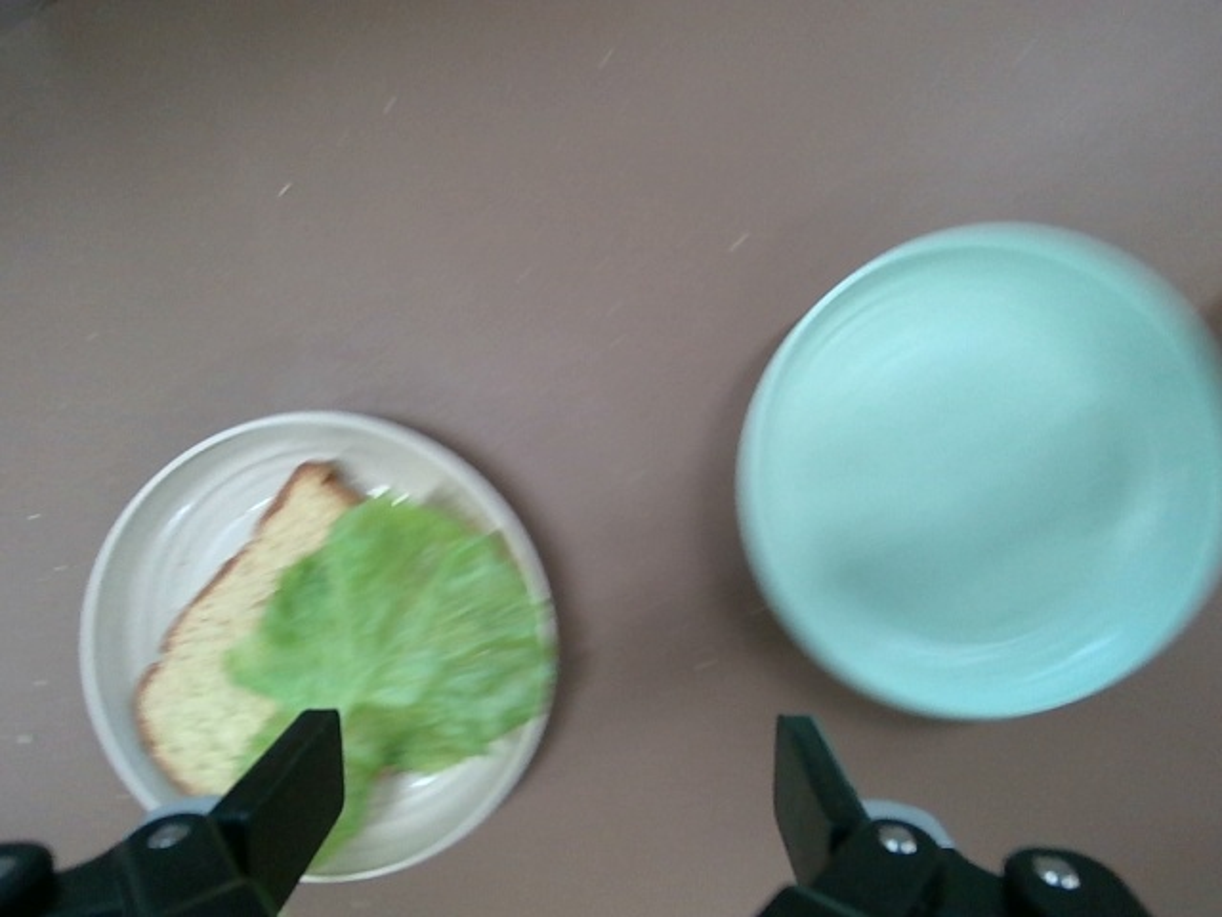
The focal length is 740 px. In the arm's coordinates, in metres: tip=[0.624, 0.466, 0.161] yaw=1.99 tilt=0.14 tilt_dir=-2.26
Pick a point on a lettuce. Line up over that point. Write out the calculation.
Lettuce: pixel (405, 625)
Spot straight below the gripper: (612, 599)
Gap right in the image ≈ -0.080 m
Gap up in the image ≈ -0.004 m
Image right, in the arm's axes = (cos(yaw), sin(yaw)) = (cos(1.99), sin(1.99)) = (-0.407, 0.913)
Image up, in the arm's axes = (-sin(yaw), cos(yaw)) = (-0.913, -0.407)
Move = gap right × image right + gap up × image up = -0.080 × (-0.407, 0.913) + (-0.004) × (-0.913, -0.407) = (0.036, -0.071) m
Target = tip + move = (0.624, 0.466) + (0.036, -0.071) = (0.660, 0.395) m
Distance to move = √(0.036² + (-0.071)²) = 0.080 m
Lined up before the move (within 0.02 m)? 0.080 ≥ 0.02, so no
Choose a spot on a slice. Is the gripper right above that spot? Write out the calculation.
Slice: pixel (201, 721)
Spot straight below the gripper: (612, 599)
Gap right in the image ≈ -0.170 m
Gap up in the image ≈ -0.046 m
Image right, in the arm's axes = (cos(yaw), sin(yaw)) = (cos(1.99), sin(1.99)) = (-0.407, 0.913)
Image up, in the arm's axes = (-sin(yaw), cos(yaw)) = (-0.913, -0.407)
Move = gap right × image right + gap up × image up = -0.170 × (-0.407, 0.913) + (-0.046) × (-0.913, -0.407) = (0.111, -0.136) m
Target = tip + move = (0.624, 0.466) + (0.111, -0.136) = (0.735, 0.330) m
Distance to move = √(0.111² + (-0.136)²) = 0.176 m
Lined up (within 0.02 m)? 0.176 ≥ 0.02, so no
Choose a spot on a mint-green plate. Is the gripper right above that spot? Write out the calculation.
Mint-green plate: pixel (982, 449)
Spot straight below the gripper: (612, 599)
Gap right in the image ≈ 0.160 m
Gap up in the image ≈ 0.065 m
Image right, in the arm's axes = (cos(yaw), sin(yaw)) = (cos(1.99), sin(1.99)) = (-0.407, 0.913)
Image up, in the arm's axes = (-sin(yaw), cos(yaw)) = (-0.913, -0.407)
Move = gap right × image right + gap up × image up = 0.160 × (-0.407, 0.913) + 0.065 × (-0.913, -0.407) = (-0.124, 0.120) m
Target = tip + move = (0.624, 0.466) + (-0.124, 0.120) = (0.500, 0.586) m
Distance to move = √((-0.124)² + 0.120²) = 0.173 m
Lined up (within 0.02 m)? 0.173 ≥ 0.02, so no
